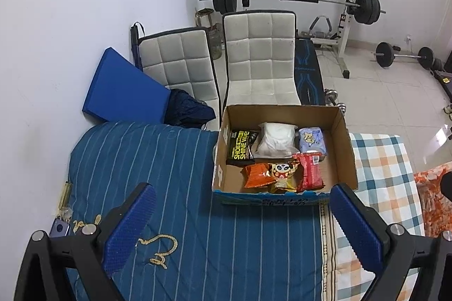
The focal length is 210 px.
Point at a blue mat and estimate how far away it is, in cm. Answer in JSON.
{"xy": [118, 93], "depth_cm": 76.8}
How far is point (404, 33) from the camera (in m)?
1.863
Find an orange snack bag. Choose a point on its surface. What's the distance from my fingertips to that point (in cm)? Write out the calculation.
Where the fingertips would meet: at (241, 176), depth ~ 13.1 cm
Orange snack bag: at (256, 175), depth ~ 51.5 cm
Forward = object depth - fingertip depth = 51.5 - 13.1 = 38.4 cm
Right of the fingertips ~ 3.7 cm
Down from the fingertips ~ 9.8 cm
Distance = sqrt(forward**2 + right**2 + down**2) = sqrt(38.4**2 + 3.7**2 + 9.8**2) = 39.8 cm
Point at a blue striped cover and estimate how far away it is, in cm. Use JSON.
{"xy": [205, 249], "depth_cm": 45.1}
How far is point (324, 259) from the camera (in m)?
0.411
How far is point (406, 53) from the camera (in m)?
2.056
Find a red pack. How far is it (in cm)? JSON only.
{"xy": [312, 172], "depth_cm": 51.6}
